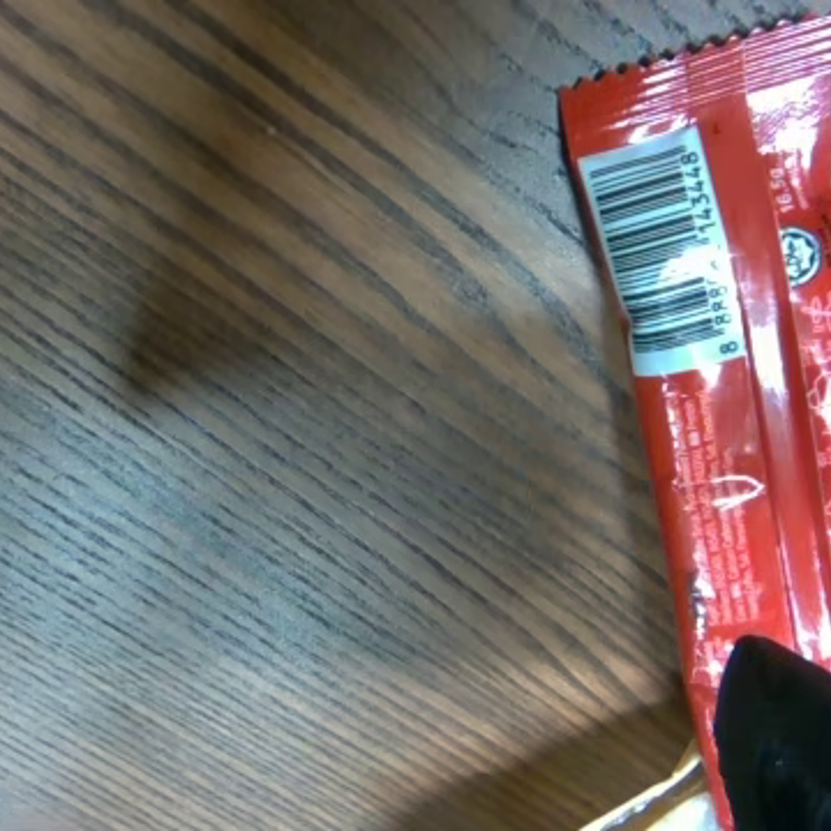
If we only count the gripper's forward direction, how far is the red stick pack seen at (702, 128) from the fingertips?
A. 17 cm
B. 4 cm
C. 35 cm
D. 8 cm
B
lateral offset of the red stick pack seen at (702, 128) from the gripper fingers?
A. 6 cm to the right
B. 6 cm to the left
A
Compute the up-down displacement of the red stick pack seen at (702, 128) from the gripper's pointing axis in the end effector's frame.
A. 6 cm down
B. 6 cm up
B
